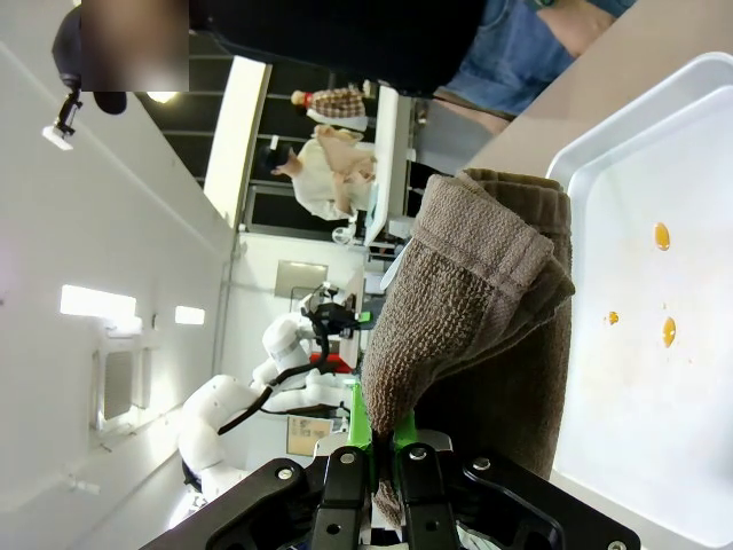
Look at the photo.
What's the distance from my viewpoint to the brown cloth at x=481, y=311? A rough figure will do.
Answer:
0.1 m
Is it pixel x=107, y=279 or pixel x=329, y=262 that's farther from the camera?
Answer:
Pixel x=329, y=262
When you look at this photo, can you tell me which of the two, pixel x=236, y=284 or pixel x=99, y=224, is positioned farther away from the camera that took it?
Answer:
Pixel x=236, y=284
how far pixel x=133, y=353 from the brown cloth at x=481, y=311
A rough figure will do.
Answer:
3.4 m
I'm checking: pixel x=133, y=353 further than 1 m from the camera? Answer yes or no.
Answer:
Yes
